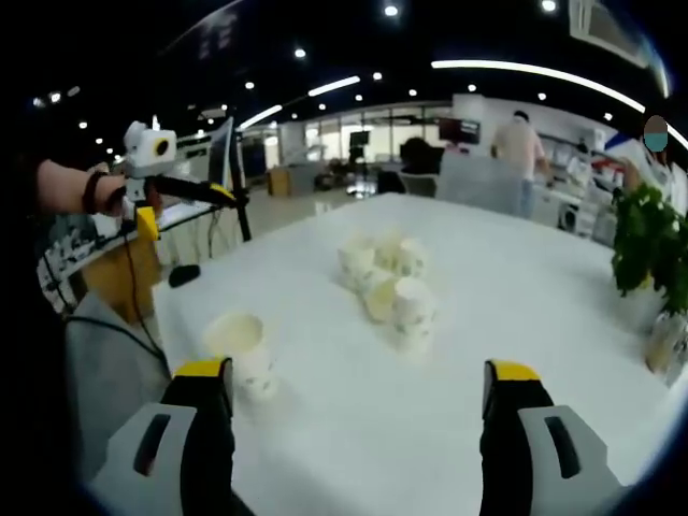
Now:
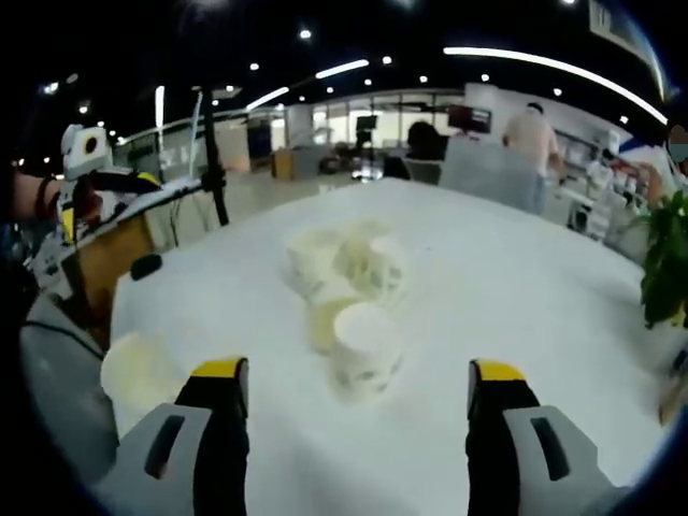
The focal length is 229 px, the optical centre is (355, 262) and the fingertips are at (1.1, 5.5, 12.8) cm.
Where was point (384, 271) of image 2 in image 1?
[412, 263]
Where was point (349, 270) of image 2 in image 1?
[386, 264]
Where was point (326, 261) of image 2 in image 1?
[368, 258]
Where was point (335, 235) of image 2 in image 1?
[373, 240]
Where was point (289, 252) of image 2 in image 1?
[339, 252]
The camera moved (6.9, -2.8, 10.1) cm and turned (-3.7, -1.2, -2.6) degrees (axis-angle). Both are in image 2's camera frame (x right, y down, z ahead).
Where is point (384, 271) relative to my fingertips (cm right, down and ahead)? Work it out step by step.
In image 1: (412, 263)
Lens distortion: too large to triangulate
Estimated depth ≈ 26.6 cm
Right of the camera = (x − centre x) × depth / focal length = (384 − 355) × 26.6 / 229 = 3.4 cm
Down from the camera = (y − centre y) × depth / focal length = (271 − 262) × 26.6 / 229 = 1.0 cm
From the fingertips = (right, down, depth) − fingertips = (3.4, 1.0, 26.6) − (1.1, 5.5, 12.8) = (2.3, -4.5, 13.8) cm
Between the fingers? no
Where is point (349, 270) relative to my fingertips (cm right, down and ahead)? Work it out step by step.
In image 1: (386, 264)
Lens distortion: small
With the camera's turn undone = (386, 264) rotated by (3.7, 1.2, 2.6) degrees = (391, 251)
Parallax in x = 391 − 349 = 42 px
Pixels from centre = 391 − 355 = 36 px
Depth = (focal length × move right − pixels from centre × move ahead) / parallax = (229 × 6.9 − 36 × 10.1) / 42 = (1580.1 − 363.6) / 42 = 1216.5 / 42 = 29.0 cm
Right of the camera = (x − centre x) × depth / focal length = (349 − 355) × 29.0 / 229 = -0.8 cm
Down from the camera = (y − centre y) × depth / focal length = (270 − 262) × 29.0 / 229 = 1.0 cm
From the fingertips = (right, down, depth) − fingertips = (-0.8, 1.0, 29.0) − (1.1, 5.5, 12.8) = (-1.9, -4.5, 16.2) cm
Between the fingers? no
